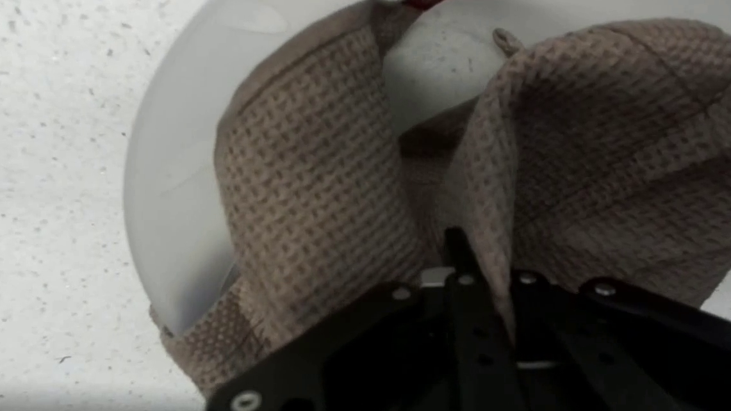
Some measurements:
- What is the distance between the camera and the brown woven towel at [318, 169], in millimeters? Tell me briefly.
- The brown woven towel at [318, 169] is at a depth of 139 millimeters.
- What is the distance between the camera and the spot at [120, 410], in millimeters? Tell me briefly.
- The spot at [120, 410] is at a depth of 318 millimeters.
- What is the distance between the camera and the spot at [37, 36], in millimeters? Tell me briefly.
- The spot at [37, 36] is at a depth of 191 millimeters.
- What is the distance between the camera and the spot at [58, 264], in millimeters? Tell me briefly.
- The spot at [58, 264] is at a depth of 251 millimeters.
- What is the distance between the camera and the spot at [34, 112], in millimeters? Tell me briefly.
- The spot at [34, 112] is at a depth of 208 millimeters.
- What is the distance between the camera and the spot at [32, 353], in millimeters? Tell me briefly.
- The spot at [32, 353] is at a depth of 285 millimeters.
